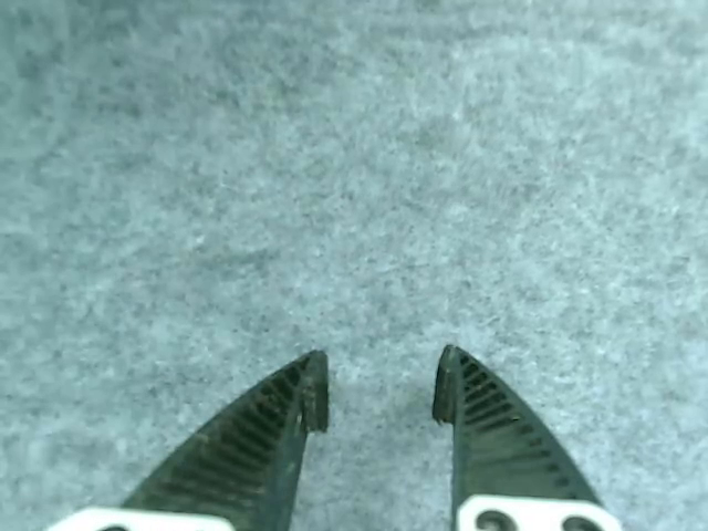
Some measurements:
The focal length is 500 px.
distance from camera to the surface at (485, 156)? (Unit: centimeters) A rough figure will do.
13 centimeters

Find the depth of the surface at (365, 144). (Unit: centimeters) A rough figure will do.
13 centimeters

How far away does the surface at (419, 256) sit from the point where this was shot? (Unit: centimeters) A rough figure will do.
13 centimeters

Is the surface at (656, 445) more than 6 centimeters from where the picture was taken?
yep

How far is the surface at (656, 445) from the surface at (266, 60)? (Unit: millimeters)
148 millimeters

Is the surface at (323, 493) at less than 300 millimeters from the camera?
yep

